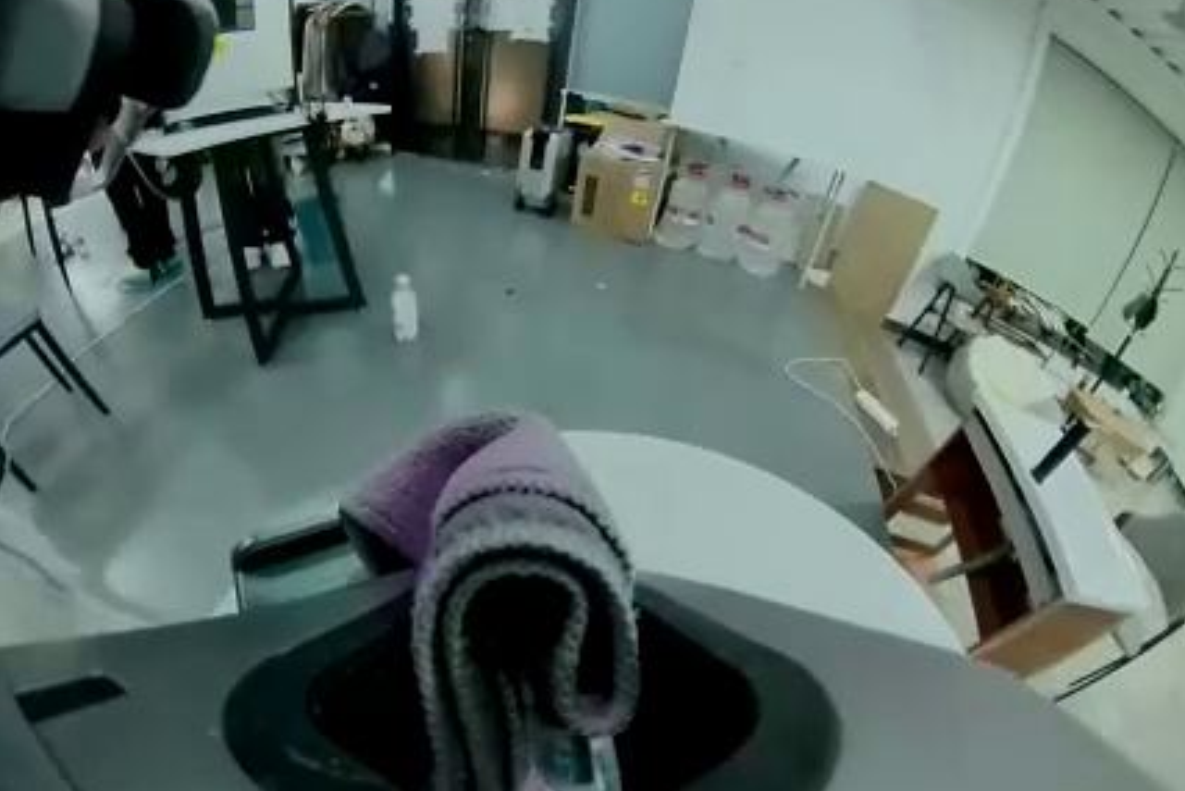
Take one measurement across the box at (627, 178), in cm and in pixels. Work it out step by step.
True span ≈ 47.1 cm
Edge pixels: (581, 169), (663, 185)
Span in pixels = sqrt((663 - 581)^2 + (185 - 169)^2) = 84 px
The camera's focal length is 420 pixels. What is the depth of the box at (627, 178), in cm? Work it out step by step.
Distance = focal length * true span / span in pixels = 420 * 47.1 / 84 = 235.5 cm
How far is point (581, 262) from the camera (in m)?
2.064
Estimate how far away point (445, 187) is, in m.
2.760
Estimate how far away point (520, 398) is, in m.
1.283
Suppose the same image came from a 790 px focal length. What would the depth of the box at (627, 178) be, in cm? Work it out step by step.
Distance = focal length * true span / span in pixels = 790 * 47.1 / 84 = 443.0 cm
